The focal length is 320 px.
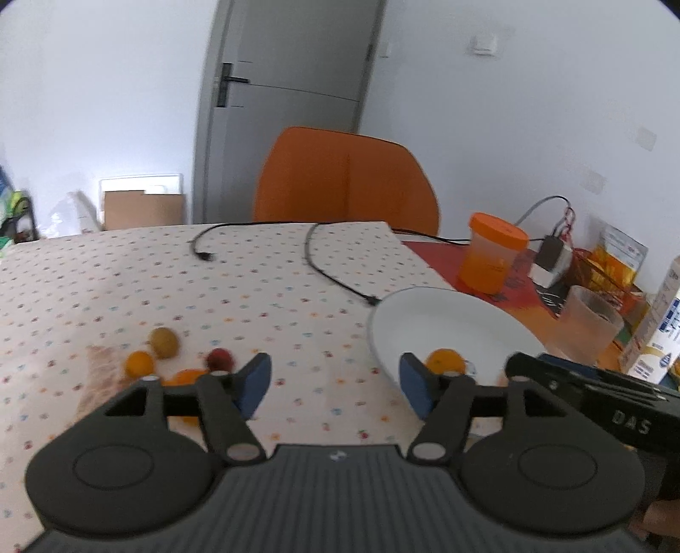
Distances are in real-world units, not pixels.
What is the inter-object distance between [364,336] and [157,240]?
0.316m

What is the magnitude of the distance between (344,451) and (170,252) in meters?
0.393

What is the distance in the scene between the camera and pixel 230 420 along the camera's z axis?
0.071 meters

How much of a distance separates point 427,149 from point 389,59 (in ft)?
1.964

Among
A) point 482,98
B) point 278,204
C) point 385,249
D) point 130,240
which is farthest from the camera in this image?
point 482,98

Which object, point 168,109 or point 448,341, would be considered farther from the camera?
point 168,109

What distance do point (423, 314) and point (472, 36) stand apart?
1.120 metres

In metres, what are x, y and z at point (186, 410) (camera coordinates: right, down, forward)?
(-0.047, 0.039, 0.085)

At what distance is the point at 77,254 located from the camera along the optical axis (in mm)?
326

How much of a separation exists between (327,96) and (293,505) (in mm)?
1734

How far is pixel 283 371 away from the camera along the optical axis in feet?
0.825

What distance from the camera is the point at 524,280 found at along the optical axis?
21.22 inches

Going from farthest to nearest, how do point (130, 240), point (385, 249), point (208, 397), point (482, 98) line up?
1. point (482, 98)
2. point (385, 249)
3. point (130, 240)
4. point (208, 397)

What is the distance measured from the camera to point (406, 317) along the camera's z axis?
1.035ft

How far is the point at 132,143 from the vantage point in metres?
1.188

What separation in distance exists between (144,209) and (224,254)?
4.107ft

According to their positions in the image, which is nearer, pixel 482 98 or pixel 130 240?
pixel 130 240

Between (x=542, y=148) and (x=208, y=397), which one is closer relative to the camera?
(x=208, y=397)

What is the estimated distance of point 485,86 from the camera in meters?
0.821

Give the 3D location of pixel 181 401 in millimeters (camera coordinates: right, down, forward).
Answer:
(-48, 36, 84)

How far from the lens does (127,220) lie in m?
1.288

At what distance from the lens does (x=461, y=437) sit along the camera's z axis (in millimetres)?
63

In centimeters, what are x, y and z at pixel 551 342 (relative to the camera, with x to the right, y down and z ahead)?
(26.4, 7.1, 32.0)
